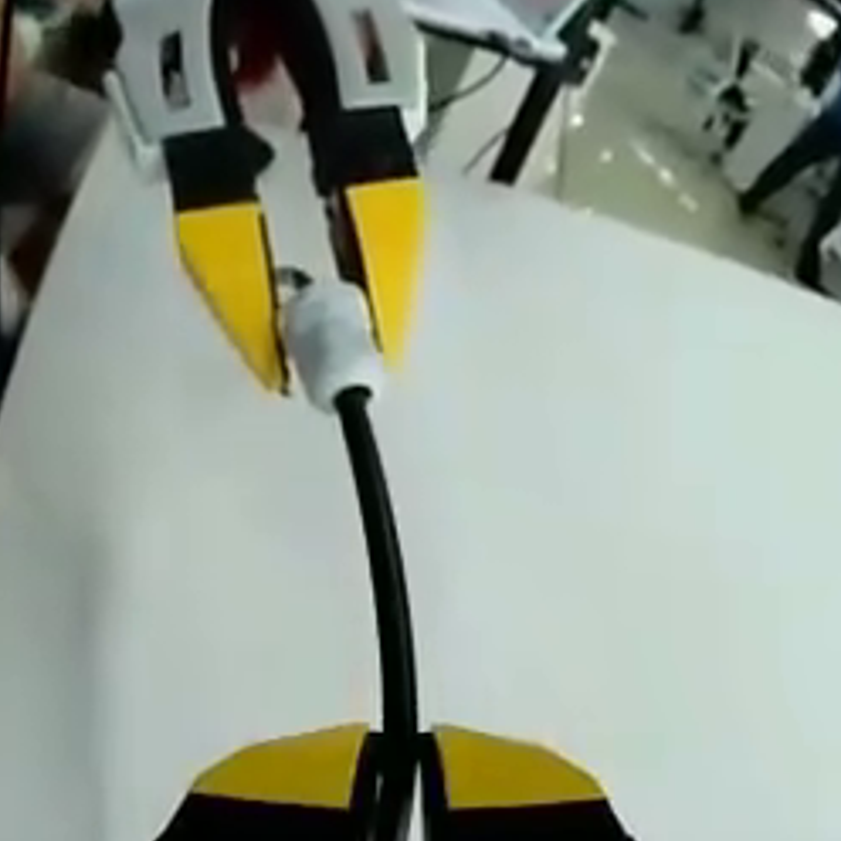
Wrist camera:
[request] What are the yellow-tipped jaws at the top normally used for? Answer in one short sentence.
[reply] They are used for gripping and holding objects.
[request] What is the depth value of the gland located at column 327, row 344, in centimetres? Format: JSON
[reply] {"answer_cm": 15.9}
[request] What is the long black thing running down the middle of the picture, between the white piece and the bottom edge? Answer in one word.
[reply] Cable
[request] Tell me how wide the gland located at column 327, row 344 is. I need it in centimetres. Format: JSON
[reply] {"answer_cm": 1.9}
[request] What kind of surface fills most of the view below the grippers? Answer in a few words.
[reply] A plain white tabletop
